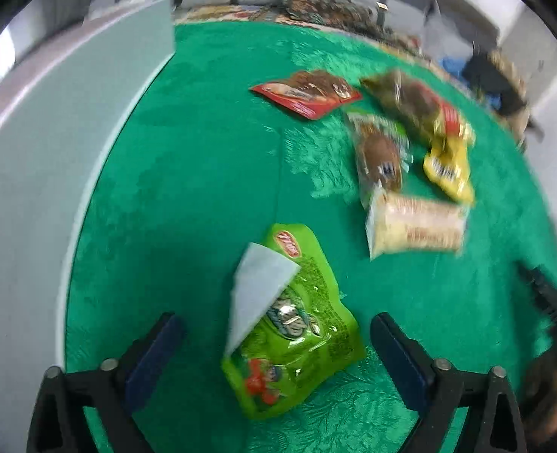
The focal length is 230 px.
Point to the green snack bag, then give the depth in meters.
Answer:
[294, 329], 0.094 meters

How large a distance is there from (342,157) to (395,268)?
90 mm

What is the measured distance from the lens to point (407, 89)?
176mm

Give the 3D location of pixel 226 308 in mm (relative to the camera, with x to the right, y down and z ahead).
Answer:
(-26, 41, 110)

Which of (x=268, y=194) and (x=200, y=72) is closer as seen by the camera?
(x=268, y=194)

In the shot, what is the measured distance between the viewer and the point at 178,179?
5.51 inches

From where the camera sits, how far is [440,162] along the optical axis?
0.173 metres

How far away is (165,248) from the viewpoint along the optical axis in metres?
0.119

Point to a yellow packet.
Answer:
[447,169]

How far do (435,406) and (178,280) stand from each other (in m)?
0.125

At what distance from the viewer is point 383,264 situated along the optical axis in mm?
134

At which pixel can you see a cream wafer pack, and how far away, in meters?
(415, 226), 0.122 meters

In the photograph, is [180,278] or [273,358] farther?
[180,278]

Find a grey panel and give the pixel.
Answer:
[45,157]

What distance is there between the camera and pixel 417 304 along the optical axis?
4.94 inches

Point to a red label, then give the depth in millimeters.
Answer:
(451, 121), 153 millimeters

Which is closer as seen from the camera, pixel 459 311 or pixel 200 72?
pixel 459 311

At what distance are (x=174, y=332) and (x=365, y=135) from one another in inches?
7.22

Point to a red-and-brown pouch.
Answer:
(306, 93)

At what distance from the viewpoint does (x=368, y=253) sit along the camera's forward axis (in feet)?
0.446

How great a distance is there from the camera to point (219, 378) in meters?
0.094

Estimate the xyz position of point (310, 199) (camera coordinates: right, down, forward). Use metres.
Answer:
(0.020, -0.017, 0.146)

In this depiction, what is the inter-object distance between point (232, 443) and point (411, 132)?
27.2cm
